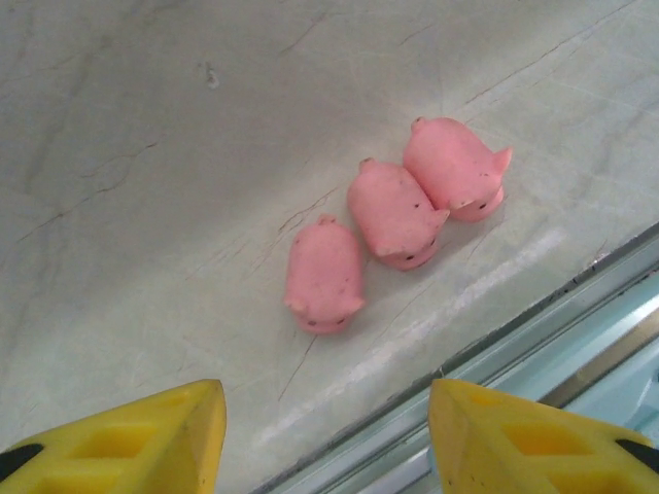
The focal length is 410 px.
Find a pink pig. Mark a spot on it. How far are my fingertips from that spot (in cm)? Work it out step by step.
Where the fingertips would meet: at (327, 401), depth ~ 9.3 cm
Pink pig: at (458, 172), depth ~ 15.5 cm
Ahead = object depth - fingertip depth = 15.5 - 9.3 = 6.2 cm
Right of the fingertips ~ 5.1 cm
Down from the fingertips ~ -6.4 cm
Distance = sqrt(ahead**2 + right**2 + down**2) = sqrt(6.2**2 + 5.1**2 + (-6.4)**2) = 10.3 cm
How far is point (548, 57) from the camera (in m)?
0.179
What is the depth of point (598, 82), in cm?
18.0
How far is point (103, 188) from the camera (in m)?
0.174
